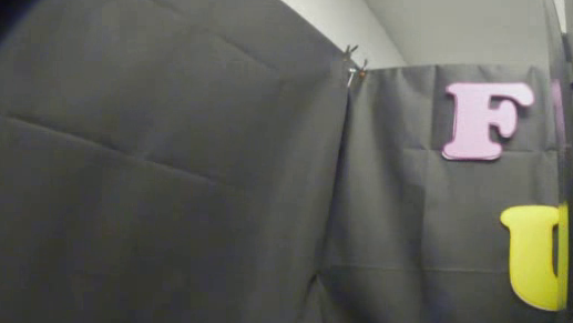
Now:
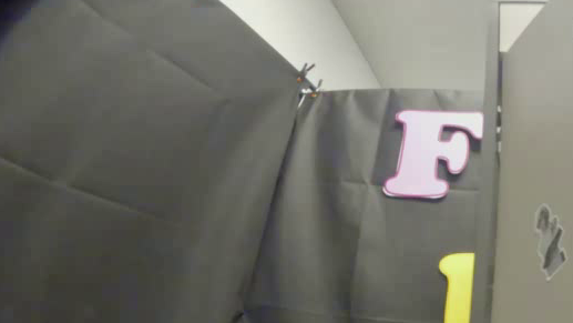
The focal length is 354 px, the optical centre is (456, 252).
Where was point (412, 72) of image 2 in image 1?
[447, 50]
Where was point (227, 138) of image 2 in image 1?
[290, 113]
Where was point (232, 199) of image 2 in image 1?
[300, 168]
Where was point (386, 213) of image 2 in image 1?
[447, 175]
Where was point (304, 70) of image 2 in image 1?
[348, 51]
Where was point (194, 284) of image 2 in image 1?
[272, 248]
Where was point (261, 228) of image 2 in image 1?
[328, 195]
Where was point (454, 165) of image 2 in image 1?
[505, 130]
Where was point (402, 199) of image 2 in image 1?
[461, 161]
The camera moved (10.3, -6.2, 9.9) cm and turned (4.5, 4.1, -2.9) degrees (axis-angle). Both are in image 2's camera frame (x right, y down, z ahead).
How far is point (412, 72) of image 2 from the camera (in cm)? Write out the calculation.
In image 1: (447, 50)
Lens distortion: too large to triangulate
Depth ~ 242.9 cm
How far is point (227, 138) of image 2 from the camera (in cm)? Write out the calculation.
In image 1: (290, 113)
Lens distortion: too large to triangulate
Depth ~ 77.6 cm
